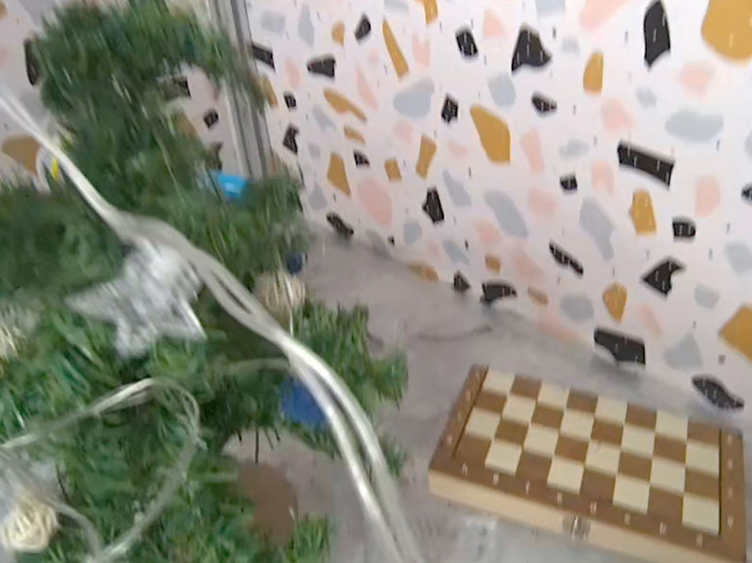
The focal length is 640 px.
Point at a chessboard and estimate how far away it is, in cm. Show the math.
Pixel: (613, 472)
Endpoints: (446, 425), (744, 512)
Apparent size = sqrt((744 - 446)**2 + (512 - 425)**2) = 310 px
Physical size ~ 23.9 cm
Distance from the camera = focal length * physical size / apparent size = 640 * 23.9 / 310 = 49.3 cm
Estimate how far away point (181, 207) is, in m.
0.280
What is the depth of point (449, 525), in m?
0.511
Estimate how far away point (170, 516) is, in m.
0.332
